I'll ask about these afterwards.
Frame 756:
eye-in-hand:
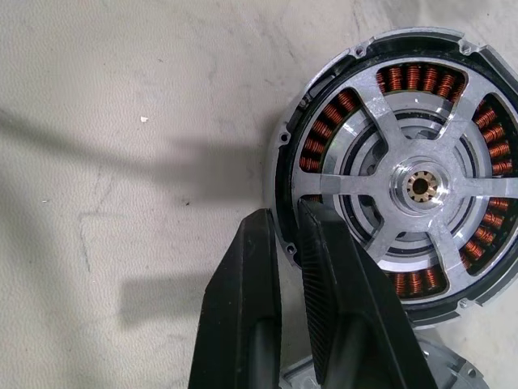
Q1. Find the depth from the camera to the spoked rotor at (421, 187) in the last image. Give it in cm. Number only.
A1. 10.1

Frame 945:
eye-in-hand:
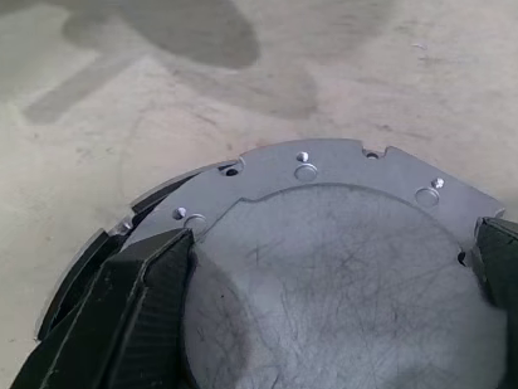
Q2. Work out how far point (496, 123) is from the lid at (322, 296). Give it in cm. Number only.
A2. 9.4

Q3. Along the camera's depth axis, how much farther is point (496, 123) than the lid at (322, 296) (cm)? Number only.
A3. 5.8

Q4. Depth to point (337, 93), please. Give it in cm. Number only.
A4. 16.8

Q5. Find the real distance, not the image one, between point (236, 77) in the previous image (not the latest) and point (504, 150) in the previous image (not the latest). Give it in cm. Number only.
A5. 9.7

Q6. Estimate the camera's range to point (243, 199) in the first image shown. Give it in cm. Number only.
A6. 12.2

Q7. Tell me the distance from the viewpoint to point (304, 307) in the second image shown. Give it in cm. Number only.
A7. 9.1

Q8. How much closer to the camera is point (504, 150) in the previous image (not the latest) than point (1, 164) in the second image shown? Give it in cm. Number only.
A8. 7.1

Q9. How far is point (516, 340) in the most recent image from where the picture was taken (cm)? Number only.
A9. 8.1

